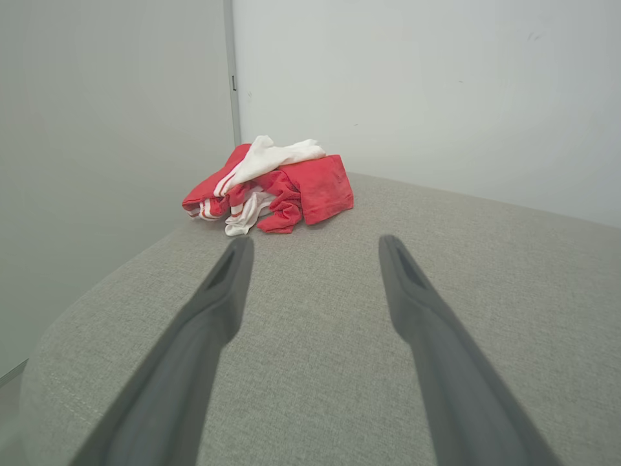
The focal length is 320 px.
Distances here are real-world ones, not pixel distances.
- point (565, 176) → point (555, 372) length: 0.553 m
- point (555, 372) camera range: 0.223 m
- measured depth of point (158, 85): 0.640 m
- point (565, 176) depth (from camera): 0.602 m
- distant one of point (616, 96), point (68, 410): Point (616, 96)
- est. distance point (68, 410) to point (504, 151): 0.771 m
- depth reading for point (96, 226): 0.600 m
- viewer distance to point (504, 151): 0.633 m
